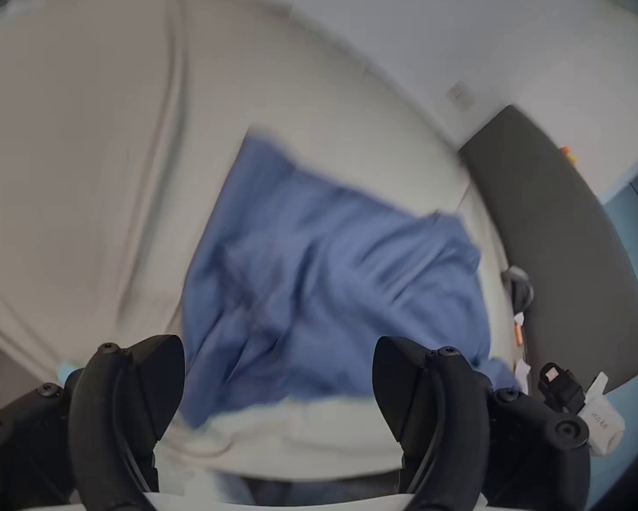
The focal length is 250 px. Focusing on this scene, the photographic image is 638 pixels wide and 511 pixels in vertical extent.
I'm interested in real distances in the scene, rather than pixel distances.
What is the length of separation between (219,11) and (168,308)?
85.7 cm

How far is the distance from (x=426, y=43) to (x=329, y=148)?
1151mm

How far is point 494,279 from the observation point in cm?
67.8

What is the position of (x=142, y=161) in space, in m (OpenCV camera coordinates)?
(-0.176, -0.092, 0.192)

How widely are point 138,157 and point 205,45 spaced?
1.195 feet

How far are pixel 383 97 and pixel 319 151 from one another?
70.6 cm

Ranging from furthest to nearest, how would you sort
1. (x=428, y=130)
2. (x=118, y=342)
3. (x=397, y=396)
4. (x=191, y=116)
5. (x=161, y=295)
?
(x=428, y=130) > (x=191, y=116) > (x=161, y=295) > (x=118, y=342) > (x=397, y=396)

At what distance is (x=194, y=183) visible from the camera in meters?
0.226

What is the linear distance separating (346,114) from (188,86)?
38.8 centimetres

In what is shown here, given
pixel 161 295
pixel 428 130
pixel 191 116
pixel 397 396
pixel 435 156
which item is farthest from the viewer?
pixel 428 130

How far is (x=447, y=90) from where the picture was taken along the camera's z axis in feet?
3.577

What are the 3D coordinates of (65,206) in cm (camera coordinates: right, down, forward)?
(-21.9, -3.6, 13.4)

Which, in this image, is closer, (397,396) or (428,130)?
(397,396)

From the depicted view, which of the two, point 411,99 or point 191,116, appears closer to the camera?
point 191,116

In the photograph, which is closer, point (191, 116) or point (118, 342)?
point (118, 342)

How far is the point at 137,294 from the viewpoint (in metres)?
0.160

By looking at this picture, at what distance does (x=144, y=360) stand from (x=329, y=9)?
144.7 cm

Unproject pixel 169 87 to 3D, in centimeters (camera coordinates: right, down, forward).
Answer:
(-20.2, -23.2, 24.4)

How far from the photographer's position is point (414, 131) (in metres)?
0.860

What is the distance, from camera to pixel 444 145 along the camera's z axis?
44.76 inches

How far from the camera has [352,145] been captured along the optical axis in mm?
470

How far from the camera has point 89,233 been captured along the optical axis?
0.144 m

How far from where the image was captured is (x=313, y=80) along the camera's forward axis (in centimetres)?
52.9
